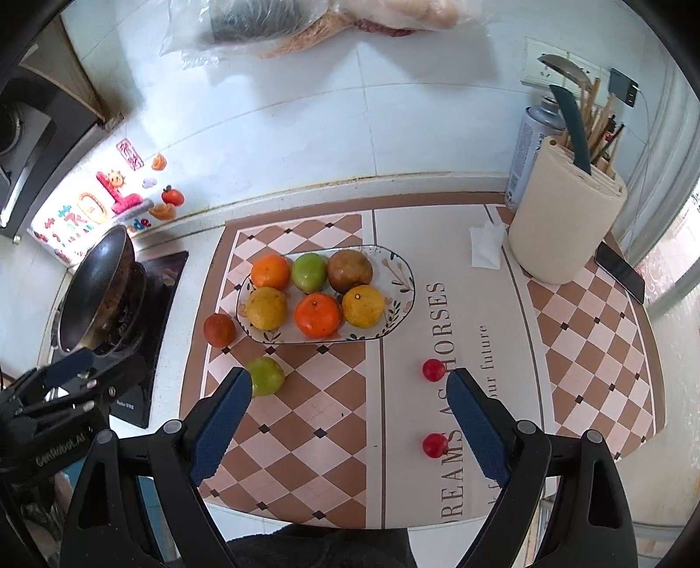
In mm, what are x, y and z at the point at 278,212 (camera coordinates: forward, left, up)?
(541, 149, 180)

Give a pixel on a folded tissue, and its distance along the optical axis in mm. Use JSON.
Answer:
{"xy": [485, 246], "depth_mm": 393}

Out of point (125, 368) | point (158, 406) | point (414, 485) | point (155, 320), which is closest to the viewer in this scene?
point (125, 368)

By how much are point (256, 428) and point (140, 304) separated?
0.350 meters

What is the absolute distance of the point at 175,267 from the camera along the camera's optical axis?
526 mm

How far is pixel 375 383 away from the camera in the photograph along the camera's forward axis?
348mm

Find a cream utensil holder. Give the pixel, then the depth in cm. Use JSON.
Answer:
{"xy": [565, 218], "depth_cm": 26.2}

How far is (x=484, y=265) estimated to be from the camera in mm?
399

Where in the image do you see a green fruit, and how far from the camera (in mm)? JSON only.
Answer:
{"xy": [265, 375], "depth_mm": 333}

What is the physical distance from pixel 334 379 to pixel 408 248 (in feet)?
0.803

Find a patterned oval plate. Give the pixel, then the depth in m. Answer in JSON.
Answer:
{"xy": [404, 279], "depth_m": 0.391}

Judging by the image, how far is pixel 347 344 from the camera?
382 millimetres

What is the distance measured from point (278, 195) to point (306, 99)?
0.703ft

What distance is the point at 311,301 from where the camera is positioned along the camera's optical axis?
359 millimetres

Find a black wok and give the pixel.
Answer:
(97, 288)

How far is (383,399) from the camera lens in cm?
33.6

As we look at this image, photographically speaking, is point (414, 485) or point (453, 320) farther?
point (453, 320)

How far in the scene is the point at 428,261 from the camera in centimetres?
42.4

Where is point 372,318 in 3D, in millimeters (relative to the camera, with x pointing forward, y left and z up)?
(345, -30, -28)

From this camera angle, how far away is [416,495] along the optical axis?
0.265m

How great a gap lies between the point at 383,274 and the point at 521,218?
0.816ft

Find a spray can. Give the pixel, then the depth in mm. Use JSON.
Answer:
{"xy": [532, 148], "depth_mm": 312}

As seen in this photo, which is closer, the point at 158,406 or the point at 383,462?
the point at 383,462
